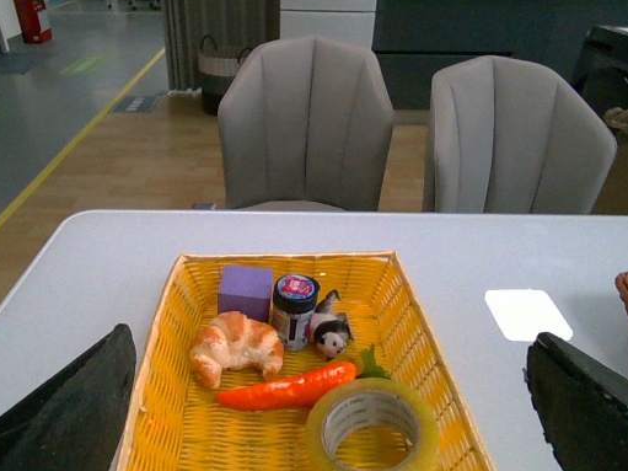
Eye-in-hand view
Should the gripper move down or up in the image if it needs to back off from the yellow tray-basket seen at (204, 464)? up
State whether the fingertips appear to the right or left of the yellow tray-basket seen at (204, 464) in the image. right
